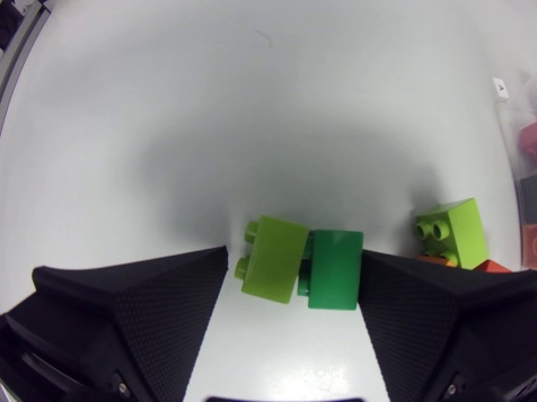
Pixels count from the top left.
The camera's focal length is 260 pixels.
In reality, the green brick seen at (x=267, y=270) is 2.0 cm wide.
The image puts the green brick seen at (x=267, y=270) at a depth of 9.7 cm.
